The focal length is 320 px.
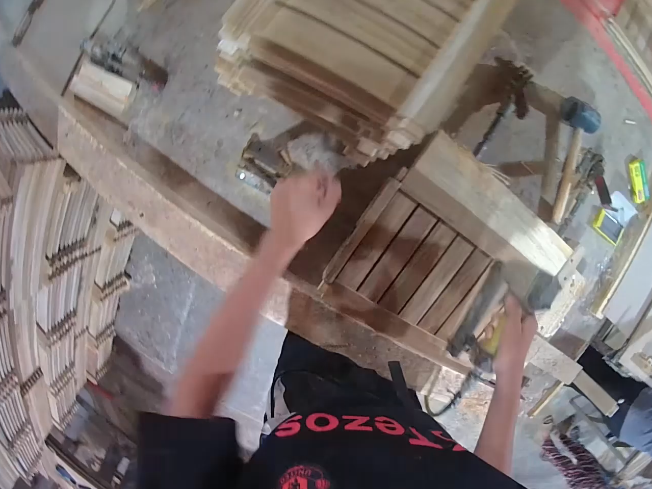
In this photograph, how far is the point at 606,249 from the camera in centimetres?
60.8

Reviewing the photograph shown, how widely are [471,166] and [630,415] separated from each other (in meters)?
1.209

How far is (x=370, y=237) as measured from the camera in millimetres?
584

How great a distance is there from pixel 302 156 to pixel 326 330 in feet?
1.113

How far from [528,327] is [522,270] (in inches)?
3.70

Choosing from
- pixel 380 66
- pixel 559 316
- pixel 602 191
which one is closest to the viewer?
pixel 380 66

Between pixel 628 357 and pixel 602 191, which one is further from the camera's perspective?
pixel 628 357

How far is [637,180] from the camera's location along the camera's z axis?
53.0cm

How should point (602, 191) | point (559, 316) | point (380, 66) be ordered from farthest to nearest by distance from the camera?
1. point (559, 316)
2. point (602, 191)
3. point (380, 66)

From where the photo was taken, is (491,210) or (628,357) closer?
(491,210)

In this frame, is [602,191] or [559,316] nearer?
[602,191]

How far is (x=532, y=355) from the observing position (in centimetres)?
62.6

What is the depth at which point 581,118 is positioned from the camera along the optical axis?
1.585 feet

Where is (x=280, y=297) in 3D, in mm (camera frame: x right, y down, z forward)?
(-90, 100, 593)

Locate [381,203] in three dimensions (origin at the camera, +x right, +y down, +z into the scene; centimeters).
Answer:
(10.0, -7.4, 55.7)

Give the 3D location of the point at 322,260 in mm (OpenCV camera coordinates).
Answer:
(-7, 32, 644)

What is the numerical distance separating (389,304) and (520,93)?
50.7cm

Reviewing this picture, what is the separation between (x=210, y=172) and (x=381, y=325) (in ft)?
1.530

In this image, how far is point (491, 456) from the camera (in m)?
0.337

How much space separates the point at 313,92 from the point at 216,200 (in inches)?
11.85

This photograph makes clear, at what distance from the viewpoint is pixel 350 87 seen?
355 millimetres

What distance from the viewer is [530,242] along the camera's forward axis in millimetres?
570

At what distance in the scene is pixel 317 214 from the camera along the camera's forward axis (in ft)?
1.418
